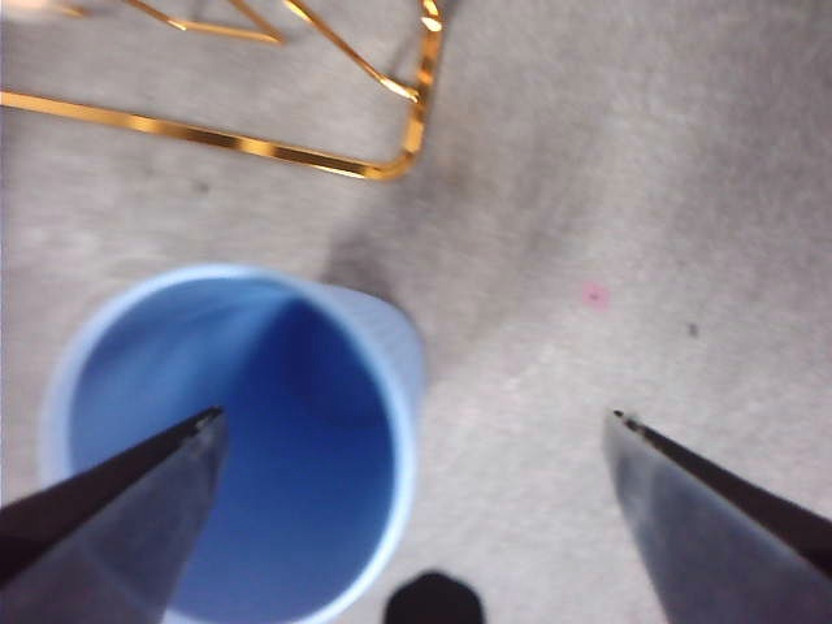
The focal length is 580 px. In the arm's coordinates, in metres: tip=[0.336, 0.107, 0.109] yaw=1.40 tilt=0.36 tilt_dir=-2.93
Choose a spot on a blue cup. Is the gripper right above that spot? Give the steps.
Blue cup: at (310, 364)
Where the gripper would land: (457, 367)
Error right in the picture: about -0.059 m
Error up in the picture: about 0.000 m
Picture right, in the arm's axes = (cos(yaw), sin(yaw)) = (cos(1.40), sin(1.40)) = (0.170, 0.985)
Picture up, in the arm's axes = (-sin(yaw), cos(yaw)) = (-0.985, 0.170)
Move = error right * picture right + error up * picture up = -0.059 * (0.170, 0.985) + 0.000 * (-0.985, 0.170) = (-0.010, -0.058) m
Target = tip + move = (0.336, 0.107) + (-0.010, -0.058) = (0.326, 0.049) m
Distance to move = sqrt((-0.010)^2 + (-0.058)^2) = 0.059 m
Lined up (within 0.02 m)? 0.059 >= 0.02, so no
